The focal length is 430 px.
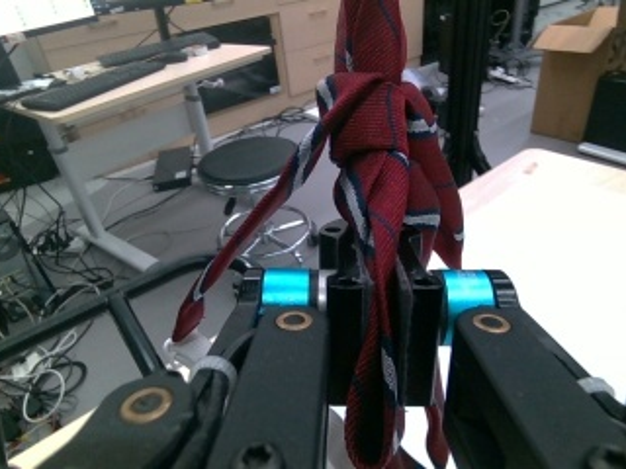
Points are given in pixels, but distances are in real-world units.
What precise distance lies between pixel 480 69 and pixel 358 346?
1399 mm

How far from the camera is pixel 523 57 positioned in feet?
10.402

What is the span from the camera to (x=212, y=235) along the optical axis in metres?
1.719

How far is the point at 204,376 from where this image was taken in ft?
0.210

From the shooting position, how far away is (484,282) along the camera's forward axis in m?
0.083

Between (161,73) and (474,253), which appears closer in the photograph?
(474,253)

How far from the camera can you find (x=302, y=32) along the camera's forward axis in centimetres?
271.5

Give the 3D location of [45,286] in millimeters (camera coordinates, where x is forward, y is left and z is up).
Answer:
(1421, 882, -172)

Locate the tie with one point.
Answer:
(384, 167)

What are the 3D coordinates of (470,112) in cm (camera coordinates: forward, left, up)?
(134.9, -50.8, 39.4)

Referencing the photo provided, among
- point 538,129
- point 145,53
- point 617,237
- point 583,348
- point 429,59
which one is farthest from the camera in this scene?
point 429,59

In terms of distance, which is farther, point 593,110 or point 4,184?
point 4,184

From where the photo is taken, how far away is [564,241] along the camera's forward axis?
450 millimetres

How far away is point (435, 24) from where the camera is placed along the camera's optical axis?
11.011ft

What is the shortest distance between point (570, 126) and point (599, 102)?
18.0 cm

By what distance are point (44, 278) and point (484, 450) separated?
1.630 metres

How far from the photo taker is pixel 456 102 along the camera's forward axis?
134.7 cm

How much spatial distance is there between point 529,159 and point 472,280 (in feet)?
2.162
